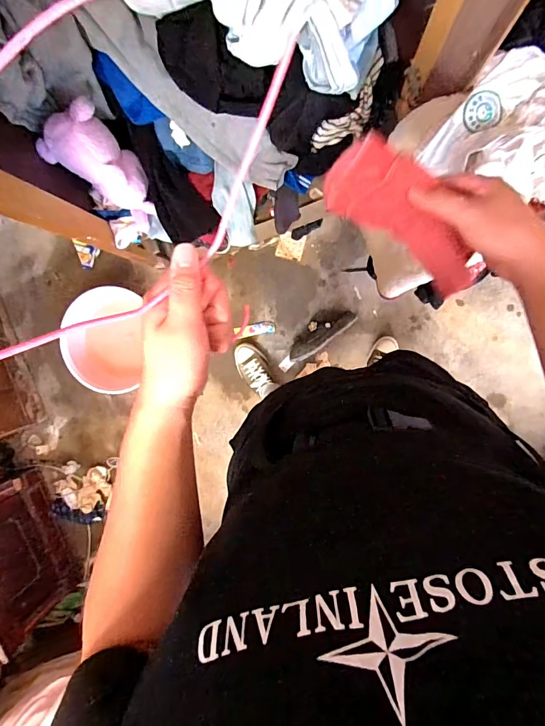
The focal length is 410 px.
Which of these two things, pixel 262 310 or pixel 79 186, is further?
pixel 262 310

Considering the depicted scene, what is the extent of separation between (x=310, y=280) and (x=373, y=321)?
10.33 inches

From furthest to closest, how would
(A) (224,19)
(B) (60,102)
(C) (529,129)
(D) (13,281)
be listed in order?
(D) (13,281)
(B) (60,102)
(A) (224,19)
(C) (529,129)

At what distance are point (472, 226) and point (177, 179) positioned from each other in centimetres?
72.1

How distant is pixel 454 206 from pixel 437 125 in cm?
33.0

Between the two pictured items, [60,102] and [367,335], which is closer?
[60,102]

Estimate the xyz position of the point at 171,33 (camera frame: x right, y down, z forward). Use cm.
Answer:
(-17.4, -56.6, 69.5)

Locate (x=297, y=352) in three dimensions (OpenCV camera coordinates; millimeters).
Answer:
(85, -37, 1381)

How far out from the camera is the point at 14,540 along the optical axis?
137.2 centimetres

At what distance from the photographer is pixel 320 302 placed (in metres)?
1.430

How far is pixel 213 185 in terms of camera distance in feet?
2.920

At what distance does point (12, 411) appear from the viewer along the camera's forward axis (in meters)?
1.487

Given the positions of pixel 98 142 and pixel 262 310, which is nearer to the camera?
pixel 98 142

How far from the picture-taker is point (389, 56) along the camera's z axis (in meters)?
0.829

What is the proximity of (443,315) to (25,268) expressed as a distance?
151.6 centimetres

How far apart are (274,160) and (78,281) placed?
1.092m

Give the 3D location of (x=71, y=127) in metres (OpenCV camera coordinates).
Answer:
(-0.385, -0.453, 0.778)

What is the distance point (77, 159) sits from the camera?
2.717ft

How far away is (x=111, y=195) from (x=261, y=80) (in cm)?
41.8

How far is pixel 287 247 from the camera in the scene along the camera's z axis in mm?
1410

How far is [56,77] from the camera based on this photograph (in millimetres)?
757

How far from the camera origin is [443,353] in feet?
4.558

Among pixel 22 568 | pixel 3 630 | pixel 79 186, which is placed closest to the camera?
pixel 79 186
